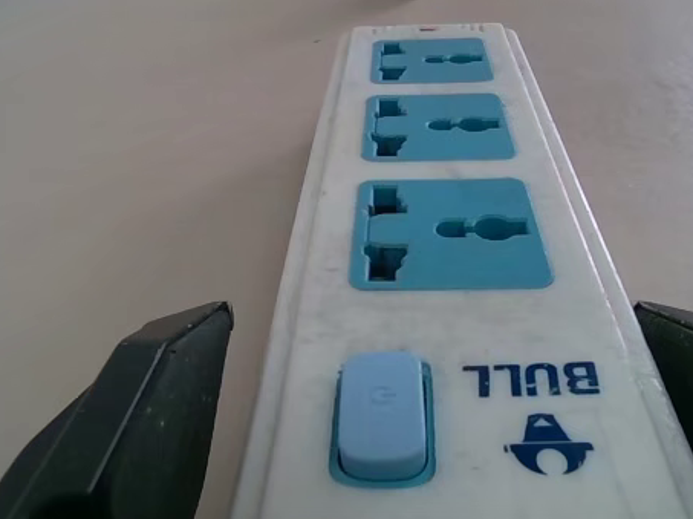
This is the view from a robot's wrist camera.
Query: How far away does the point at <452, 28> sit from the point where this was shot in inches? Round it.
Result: About 7 inches.
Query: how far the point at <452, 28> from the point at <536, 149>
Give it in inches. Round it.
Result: About 3 inches.
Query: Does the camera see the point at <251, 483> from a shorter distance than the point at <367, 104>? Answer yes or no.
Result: Yes.
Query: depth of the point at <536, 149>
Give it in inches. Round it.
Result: About 5 inches.
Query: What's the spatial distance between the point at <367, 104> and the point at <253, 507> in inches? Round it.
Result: About 4 inches.
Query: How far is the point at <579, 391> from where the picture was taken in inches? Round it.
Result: About 3 inches.
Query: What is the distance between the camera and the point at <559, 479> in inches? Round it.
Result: About 3 inches.
